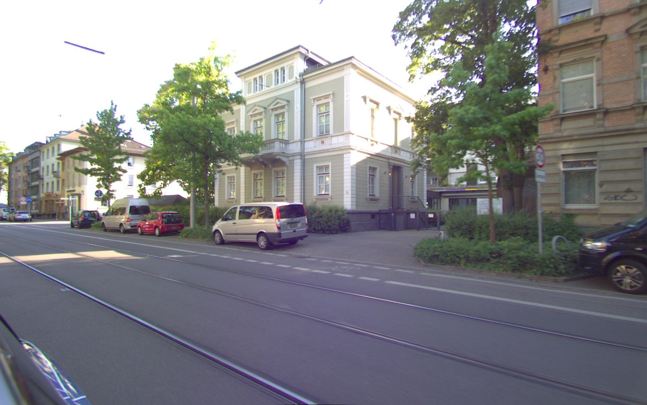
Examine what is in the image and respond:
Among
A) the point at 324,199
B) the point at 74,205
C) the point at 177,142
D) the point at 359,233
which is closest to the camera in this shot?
the point at 177,142

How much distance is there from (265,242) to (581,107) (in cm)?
1328

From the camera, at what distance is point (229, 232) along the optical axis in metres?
15.1

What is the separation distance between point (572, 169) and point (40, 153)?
8445 cm

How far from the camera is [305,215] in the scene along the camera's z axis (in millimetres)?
14417

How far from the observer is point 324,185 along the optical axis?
20.8 meters

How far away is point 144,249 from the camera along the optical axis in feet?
44.3

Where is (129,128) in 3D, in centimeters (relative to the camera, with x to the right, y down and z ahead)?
(-1615, -602, 2877)

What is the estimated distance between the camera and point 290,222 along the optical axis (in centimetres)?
1357

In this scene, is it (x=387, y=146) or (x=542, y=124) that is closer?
(x=542, y=124)

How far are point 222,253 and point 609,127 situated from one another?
14.7 m

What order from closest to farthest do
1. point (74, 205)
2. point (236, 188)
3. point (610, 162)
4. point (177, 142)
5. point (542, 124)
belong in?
point (610, 162) < point (542, 124) < point (177, 142) < point (236, 188) < point (74, 205)

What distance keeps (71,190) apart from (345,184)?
162 ft

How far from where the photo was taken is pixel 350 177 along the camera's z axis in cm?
1929

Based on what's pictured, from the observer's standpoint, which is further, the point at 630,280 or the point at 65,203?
the point at 65,203

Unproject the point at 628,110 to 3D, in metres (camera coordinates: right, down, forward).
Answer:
(10.88, -3.09, 11.78)

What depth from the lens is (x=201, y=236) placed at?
57.8 feet

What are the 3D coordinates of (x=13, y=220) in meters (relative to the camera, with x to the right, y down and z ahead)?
(-41.94, 2.50, 46.30)

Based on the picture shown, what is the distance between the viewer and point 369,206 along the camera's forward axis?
20835 mm

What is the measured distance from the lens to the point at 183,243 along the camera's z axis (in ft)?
54.9

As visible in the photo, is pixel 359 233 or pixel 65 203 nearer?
pixel 359 233

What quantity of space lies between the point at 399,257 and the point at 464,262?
2336 mm

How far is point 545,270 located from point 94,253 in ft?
45.2
